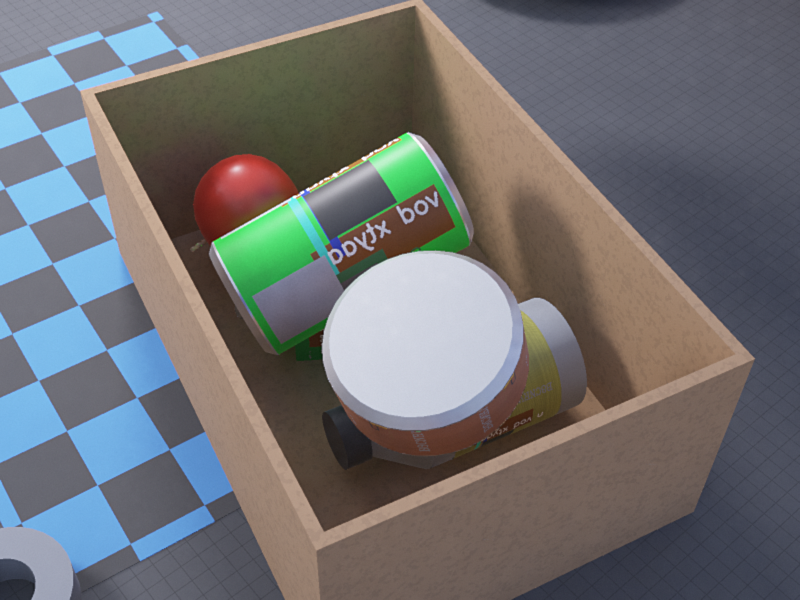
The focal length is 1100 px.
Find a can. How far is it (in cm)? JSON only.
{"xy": [338, 239], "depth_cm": 53.3}
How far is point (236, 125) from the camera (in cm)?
63.2
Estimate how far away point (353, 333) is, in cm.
46.3
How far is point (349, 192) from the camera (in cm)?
53.9
